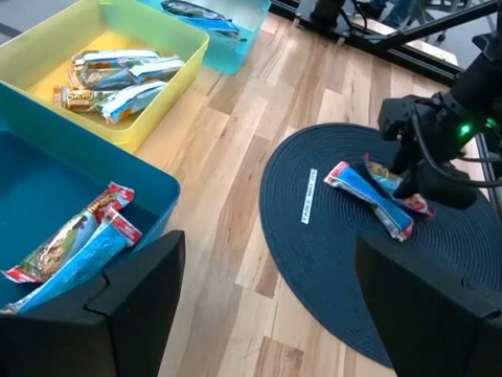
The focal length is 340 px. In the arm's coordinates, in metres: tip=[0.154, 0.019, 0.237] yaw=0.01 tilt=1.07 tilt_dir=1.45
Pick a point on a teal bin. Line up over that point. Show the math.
Teal bin: at (12, 168)
Spot straight below the gripper: below the image
Error right in the image ≈ -0.221 m
Error up in the image ≈ 0.203 m
Image right, in the arm's axes = (cos(yaw), sin(yaw)) = (cos(0.01), sin(0.01)) = (1.000, 0.010)
Image up, in the arm's axes = (-sin(yaw), cos(yaw)) = (-0.010, 1.000)
Move = error right × image right + error up × image up = -0.221 × (1.000, 0.010) + 0.203 × (-0.010, 1.000) = (-0.223, 0.201) m
New position = tip + move = (0.154, 0.019) + (-0.223, 0.201) = (-0.069, 0.220) m
Distance to move = √((-0.223)² + 0.201²) = 0.300 m
Lined up to begin with (within 0.02 m)? 0.300 ≥ 0.02, so no
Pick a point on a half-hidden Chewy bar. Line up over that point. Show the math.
Half-hidden Chewy bar: at (342, 178)
Spot straight below the gripper: below the image
Error right in the image ≈ 0.178 m
Error up in the image ≈ 0.260 m
Image right, in the arm's axes = (cos(yaw), sin(yaw)) = (cos(0.01), sin(0.01)) = (1.000, 0.010)
Image up, in the arm's axes = (-sin(yaw), cos(yaw)) = (-0.010, 1.000)
Move = error right × image right + error up × image up = 0.178 × (1.000, 0.010) + 0.260 × (-0.010, 1.000) = (0.175, 0.262) m
New position = tip + move = (0.154, 0.019) + (0.175, 0.262) = (0.329, 0.281) m
Distance to move = √(0.175² + 0.262²) = 0.315 m
Lined up to begin with (within 0.02 m)? 0.315 ≥ 0.02, so no
